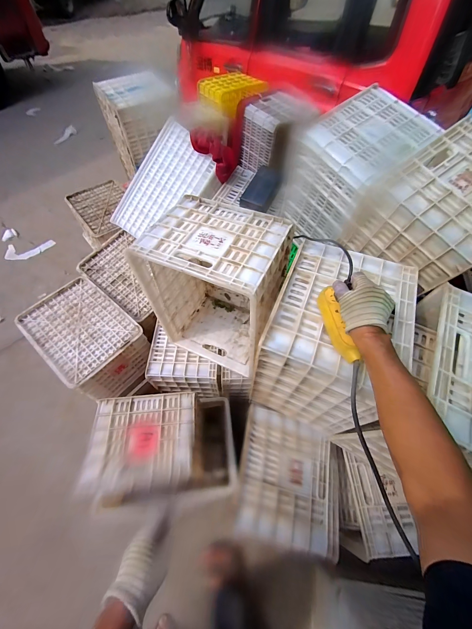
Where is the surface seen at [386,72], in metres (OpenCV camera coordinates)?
(0.709, -1.143, 1.178)

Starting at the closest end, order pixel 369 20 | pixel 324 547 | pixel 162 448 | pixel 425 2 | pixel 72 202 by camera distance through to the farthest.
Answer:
pixel 324 547 < pixel 162 448 < pixel 425 2 < pixel 369 20 < pixel 72 202

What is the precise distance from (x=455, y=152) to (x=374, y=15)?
3.411ft

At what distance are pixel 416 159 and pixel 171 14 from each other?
2.413 m

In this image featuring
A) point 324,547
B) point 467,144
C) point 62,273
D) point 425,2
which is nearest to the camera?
point 324,547

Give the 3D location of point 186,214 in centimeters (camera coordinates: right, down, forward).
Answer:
(-14.1, -28.8, 71.8)

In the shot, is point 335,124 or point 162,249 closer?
point 162,249

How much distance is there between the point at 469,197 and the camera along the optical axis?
57.6cm

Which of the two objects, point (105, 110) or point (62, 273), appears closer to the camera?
point (105, 110)

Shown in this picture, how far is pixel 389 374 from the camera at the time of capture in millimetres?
369

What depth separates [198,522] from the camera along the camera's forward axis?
118.2cm

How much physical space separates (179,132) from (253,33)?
120.1 cm

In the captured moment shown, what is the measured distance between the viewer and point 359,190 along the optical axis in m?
0.664

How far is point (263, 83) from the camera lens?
1477 mm

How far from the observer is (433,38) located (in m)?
1.041

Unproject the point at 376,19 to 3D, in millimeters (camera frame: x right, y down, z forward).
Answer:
(622, -1302, 1100)

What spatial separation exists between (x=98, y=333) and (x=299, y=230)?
93.1 centimetres

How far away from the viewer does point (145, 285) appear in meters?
0.746

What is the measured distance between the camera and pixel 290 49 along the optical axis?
1.487m

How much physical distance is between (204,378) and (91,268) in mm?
781

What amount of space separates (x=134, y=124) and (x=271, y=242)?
1019mm

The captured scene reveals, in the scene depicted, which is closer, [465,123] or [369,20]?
[465,123]

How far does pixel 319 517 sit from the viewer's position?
1.674 feet
